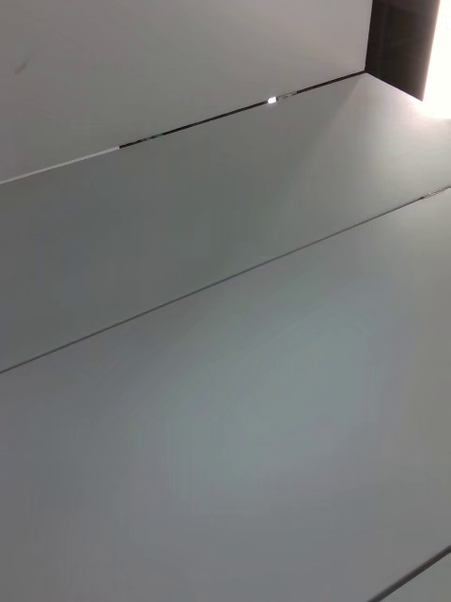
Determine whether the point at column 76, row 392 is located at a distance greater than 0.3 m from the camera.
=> Yes.
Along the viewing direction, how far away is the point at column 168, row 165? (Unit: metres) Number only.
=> 0.934
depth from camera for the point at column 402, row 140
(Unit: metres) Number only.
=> 0.986
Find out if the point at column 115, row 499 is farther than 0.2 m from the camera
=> Yes.
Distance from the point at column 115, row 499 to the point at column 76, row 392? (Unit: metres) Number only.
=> 0.133
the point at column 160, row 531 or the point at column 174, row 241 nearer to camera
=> point at column 160, row 531
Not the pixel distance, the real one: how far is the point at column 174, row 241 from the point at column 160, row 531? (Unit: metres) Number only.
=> 0.419
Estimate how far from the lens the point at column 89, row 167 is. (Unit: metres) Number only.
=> 0.927
